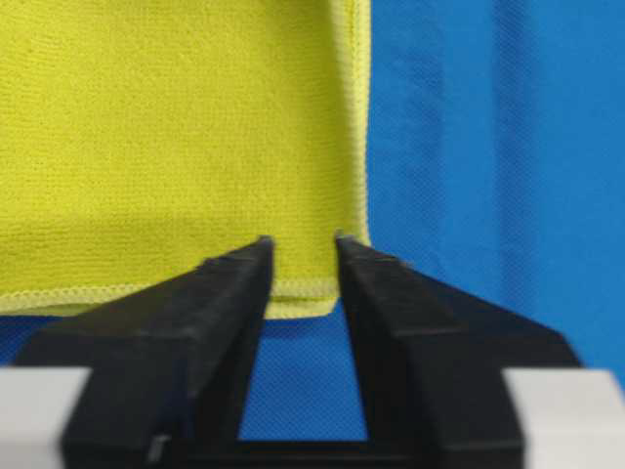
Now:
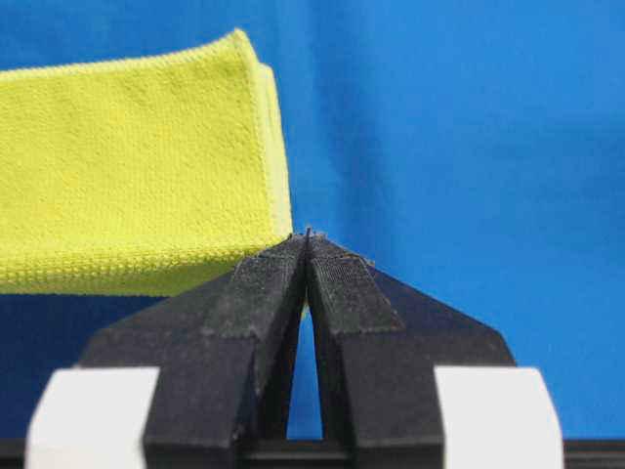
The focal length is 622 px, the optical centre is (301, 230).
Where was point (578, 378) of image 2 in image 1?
out of view
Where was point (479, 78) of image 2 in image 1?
out of view
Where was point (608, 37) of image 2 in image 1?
out of view
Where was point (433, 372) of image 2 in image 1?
on the gripper
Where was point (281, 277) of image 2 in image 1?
on the gripper
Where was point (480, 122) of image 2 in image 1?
out of view
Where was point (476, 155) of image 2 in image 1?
out of view
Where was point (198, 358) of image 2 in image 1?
on the gripper
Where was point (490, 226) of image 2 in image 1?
out of view
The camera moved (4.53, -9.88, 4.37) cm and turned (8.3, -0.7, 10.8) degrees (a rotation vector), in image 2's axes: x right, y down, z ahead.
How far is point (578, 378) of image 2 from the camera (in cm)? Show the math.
Match in image 1: out of view, so can't triangulate
Depth ≈ 17.7 cm
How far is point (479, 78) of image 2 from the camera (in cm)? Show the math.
Match in image 1: out of view, so can't triangulate
Depth ≈ 20.3 cm
